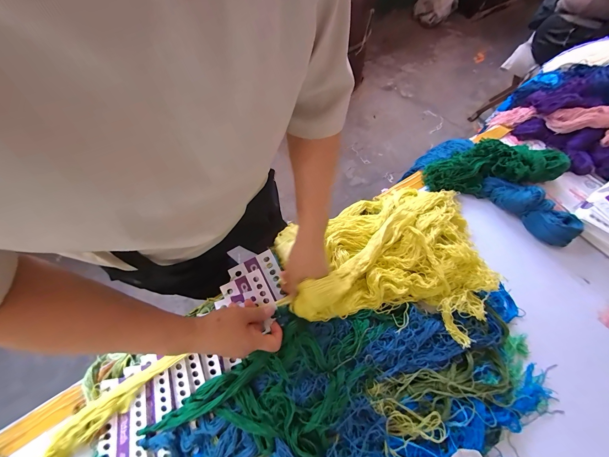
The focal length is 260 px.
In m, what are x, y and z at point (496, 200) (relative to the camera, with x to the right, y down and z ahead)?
(0.484, -0.071, 0.659)

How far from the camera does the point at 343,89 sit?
0.327 metres

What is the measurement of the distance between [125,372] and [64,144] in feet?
1.453

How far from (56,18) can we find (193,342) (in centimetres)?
32.1

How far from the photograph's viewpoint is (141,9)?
14.2cm

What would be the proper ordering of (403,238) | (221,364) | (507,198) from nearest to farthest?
(221,364) < (403,238) < (507,198)

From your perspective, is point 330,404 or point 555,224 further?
point 555,224

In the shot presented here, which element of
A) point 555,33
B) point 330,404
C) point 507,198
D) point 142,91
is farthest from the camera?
point 555,33

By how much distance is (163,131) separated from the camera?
0.183 m

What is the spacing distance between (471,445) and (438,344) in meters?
0.150

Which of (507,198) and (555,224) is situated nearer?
(555,224)

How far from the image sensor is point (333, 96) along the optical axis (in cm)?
33.3

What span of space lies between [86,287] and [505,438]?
2.226 ft

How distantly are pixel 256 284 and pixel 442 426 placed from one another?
37.4 centimetres

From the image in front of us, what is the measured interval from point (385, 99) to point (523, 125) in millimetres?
1295

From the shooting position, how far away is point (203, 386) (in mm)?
414

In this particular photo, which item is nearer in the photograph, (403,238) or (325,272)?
(325,272)

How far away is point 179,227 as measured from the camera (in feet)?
0.809

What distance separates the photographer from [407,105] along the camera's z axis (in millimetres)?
1850

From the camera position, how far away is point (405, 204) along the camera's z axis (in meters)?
0.578

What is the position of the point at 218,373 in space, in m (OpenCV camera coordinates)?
(-0.139, 0.235, 0.424)

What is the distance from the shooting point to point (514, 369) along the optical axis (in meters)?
0.494

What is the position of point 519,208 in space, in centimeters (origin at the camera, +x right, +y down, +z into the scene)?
(52.6, -4.8, 63.9)
